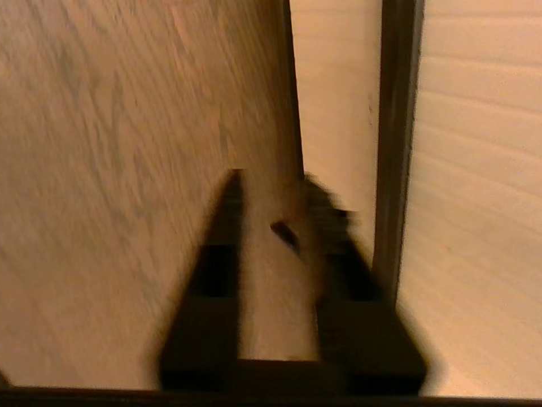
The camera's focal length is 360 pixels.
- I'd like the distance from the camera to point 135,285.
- Roughly 20.6in.
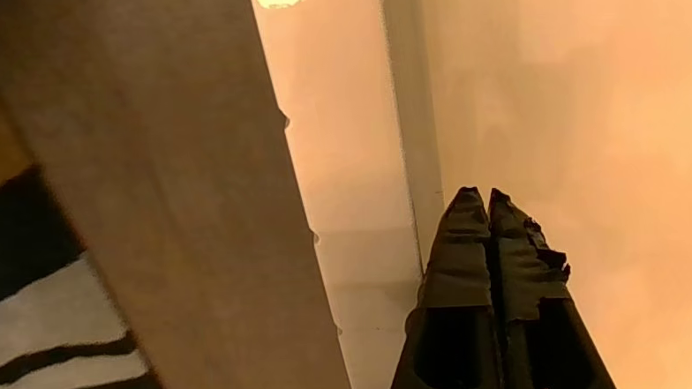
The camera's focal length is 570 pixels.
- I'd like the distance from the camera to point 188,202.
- Roughly 21.8in.
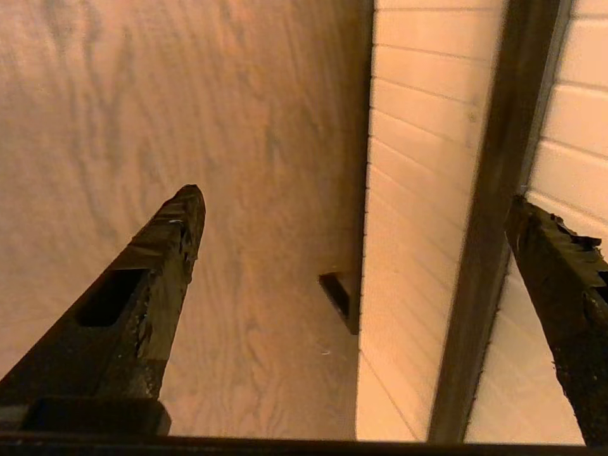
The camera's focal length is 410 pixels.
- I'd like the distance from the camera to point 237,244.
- Roughly 17.8in.
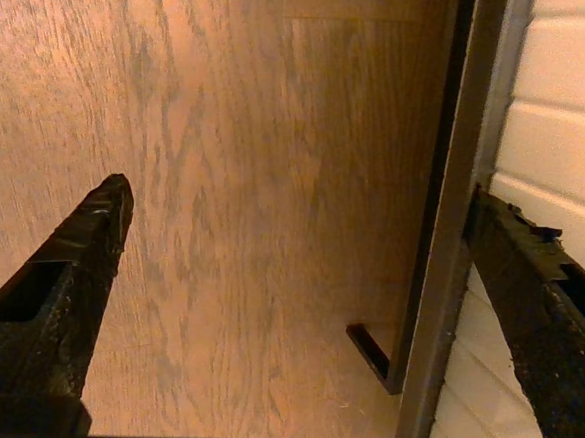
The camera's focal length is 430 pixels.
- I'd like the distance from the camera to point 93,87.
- Roughly 13.1in.
